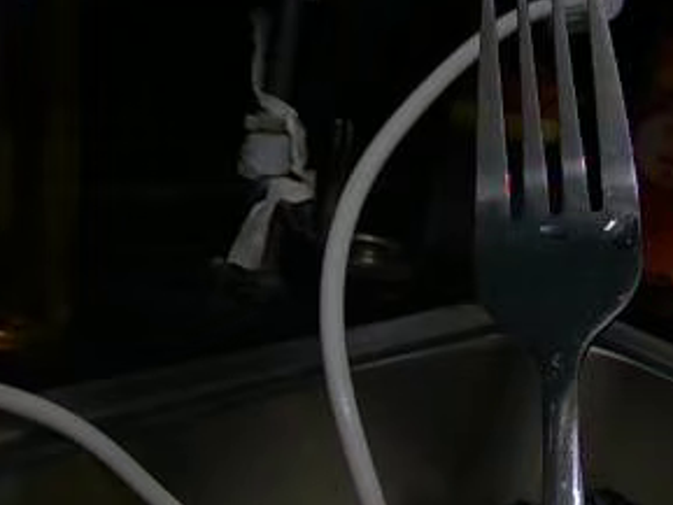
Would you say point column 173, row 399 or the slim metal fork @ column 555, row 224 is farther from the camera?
Point column 173, row 399.
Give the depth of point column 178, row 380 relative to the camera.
48.8 cm.
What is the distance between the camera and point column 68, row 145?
45.9 cm.
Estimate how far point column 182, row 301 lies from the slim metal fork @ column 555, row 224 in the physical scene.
43.9 cm.
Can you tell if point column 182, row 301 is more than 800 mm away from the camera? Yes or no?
No.
